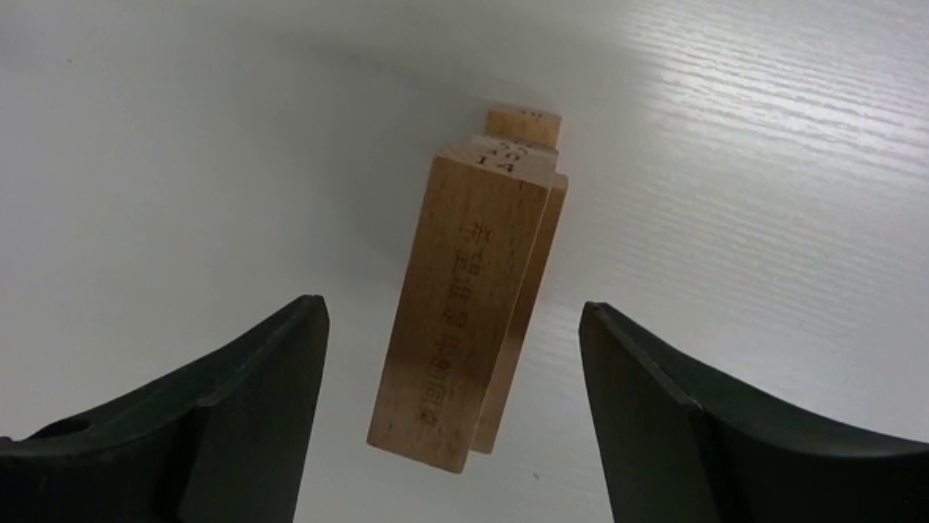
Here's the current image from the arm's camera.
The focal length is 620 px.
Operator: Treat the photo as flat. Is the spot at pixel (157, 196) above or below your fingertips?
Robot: above
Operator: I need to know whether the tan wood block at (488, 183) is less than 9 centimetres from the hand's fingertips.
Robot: yes
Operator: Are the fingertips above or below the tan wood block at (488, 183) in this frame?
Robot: below
